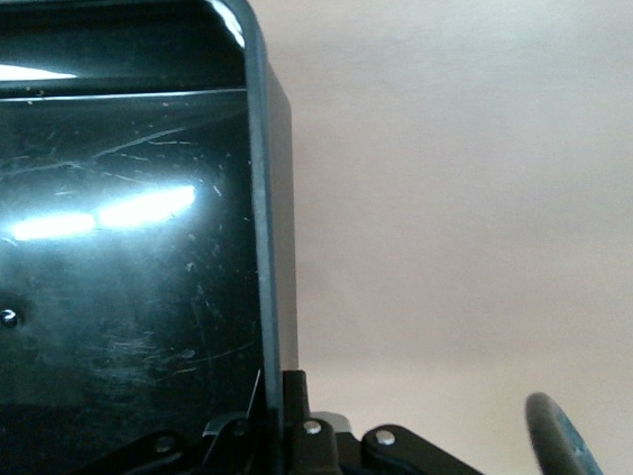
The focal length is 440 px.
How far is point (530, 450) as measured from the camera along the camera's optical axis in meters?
0.40

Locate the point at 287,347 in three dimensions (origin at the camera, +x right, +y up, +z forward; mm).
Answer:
(-10, -37, 145)

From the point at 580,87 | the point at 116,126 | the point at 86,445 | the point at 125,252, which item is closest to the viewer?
the point at 116,126

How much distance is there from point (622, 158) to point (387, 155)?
0.17 metres

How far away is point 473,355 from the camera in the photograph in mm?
371

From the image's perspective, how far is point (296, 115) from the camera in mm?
309

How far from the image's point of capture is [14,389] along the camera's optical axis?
25.2 cm

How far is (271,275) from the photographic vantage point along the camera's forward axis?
11.8 centimetres

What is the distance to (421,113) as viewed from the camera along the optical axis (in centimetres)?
30.9

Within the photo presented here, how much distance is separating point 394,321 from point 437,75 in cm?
19.3

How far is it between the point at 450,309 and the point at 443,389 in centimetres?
7.8

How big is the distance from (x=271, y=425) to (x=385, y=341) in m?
0.26

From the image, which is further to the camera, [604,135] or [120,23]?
[604,135]

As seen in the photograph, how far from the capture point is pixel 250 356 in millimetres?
232

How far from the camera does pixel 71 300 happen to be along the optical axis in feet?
0.77

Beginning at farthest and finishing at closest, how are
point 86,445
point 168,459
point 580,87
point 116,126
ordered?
point 580,87 > point 86,445 > point 116,126 > point 168,459

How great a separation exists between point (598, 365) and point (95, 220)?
40.6cm

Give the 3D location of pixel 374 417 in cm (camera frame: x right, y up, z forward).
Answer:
(5.2, -16.2, 39.2)

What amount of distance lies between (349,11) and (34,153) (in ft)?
0.69

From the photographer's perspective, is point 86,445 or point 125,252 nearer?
point 125,252

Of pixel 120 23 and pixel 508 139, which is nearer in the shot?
pixel 120 23

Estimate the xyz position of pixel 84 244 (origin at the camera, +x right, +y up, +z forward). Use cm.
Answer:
(-12.2, -0.4, 22.7)

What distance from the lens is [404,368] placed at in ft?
1.23
